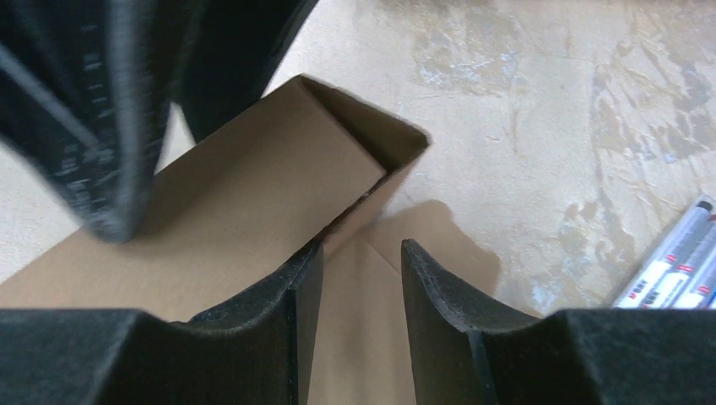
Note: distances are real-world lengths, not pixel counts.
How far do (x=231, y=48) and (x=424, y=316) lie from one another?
0.10m

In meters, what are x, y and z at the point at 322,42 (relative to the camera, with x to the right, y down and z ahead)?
(-0.029, -0.114, 0.251)

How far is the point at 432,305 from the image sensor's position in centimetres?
8.1

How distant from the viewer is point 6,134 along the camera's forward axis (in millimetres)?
83

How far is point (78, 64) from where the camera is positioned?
70mm

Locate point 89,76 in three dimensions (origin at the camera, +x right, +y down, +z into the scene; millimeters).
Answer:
(-53, -26, 70)

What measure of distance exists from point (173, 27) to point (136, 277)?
0.08 m

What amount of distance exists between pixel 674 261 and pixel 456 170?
0.14 meters

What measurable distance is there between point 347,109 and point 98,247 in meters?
0.09

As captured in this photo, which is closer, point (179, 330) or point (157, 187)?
point (179, 330)

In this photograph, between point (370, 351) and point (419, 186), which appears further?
point (419, 186)

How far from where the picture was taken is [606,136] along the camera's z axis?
25.1 centimetres

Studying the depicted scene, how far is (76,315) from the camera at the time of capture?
1.34 inches

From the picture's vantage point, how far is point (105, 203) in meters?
0.09

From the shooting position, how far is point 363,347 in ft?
0.64

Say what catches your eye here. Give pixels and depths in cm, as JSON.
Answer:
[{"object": "raised box wall", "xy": [254, 194], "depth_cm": 11.9}]

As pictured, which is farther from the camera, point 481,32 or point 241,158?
point 481,32

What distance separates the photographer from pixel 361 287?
0.20m
